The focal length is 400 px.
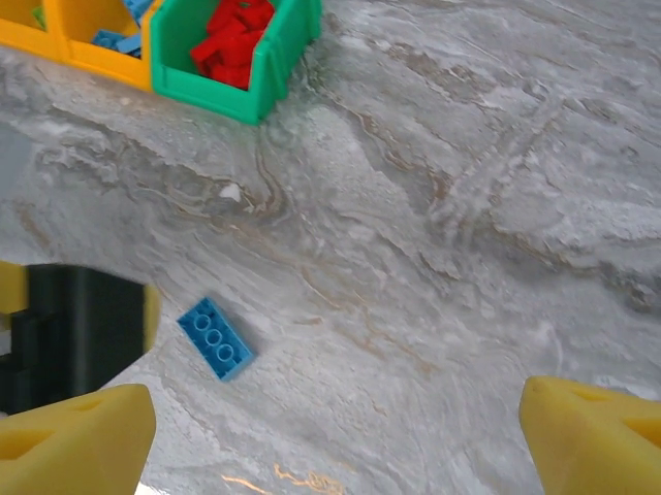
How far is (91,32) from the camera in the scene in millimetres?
441

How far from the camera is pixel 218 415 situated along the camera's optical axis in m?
0.32

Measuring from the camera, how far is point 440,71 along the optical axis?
0.42 metres

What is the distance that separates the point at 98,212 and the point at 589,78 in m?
0.51

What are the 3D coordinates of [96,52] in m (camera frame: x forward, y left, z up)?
(0.412, 0.243, 0.203)

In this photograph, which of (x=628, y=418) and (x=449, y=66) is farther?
(x=449, y=66)

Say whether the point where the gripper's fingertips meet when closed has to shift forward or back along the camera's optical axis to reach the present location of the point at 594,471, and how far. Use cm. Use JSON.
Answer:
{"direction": "back", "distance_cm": 2.4}

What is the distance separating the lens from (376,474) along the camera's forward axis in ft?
0.97

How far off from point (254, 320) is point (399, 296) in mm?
125

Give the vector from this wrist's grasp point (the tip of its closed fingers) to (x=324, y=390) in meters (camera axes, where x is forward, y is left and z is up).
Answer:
(0.228, 0.007, -0.078)

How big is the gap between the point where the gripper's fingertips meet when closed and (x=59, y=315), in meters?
0.14

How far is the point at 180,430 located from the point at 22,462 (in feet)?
0.96

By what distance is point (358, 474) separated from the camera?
11.74 inches

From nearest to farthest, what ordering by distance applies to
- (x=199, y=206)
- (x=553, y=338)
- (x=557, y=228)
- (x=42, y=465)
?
(x=42, y=465)
(x=553, y=338)
(x=557, y=228)
(x=199, y=206)

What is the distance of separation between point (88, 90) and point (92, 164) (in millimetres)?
103

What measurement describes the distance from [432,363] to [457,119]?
0.24 metres

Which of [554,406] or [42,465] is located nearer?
[42,465]

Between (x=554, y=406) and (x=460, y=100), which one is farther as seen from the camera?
(x=460, y=100)

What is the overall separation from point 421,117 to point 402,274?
16.7 cm

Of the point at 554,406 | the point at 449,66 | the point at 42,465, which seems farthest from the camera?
the point at 449,66

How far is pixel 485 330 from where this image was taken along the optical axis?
327mm

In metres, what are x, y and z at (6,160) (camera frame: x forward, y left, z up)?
(0.430, 0.350, 0.095)

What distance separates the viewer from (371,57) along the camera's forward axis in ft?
1.43

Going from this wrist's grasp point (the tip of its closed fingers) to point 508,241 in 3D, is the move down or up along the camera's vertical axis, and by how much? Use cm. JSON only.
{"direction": "up", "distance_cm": 4.1}

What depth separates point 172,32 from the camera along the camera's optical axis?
1.279 ft

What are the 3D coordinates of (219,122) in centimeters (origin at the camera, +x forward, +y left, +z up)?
(42.3, 11.8, 13.3)

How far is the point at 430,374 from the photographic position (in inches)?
12.54
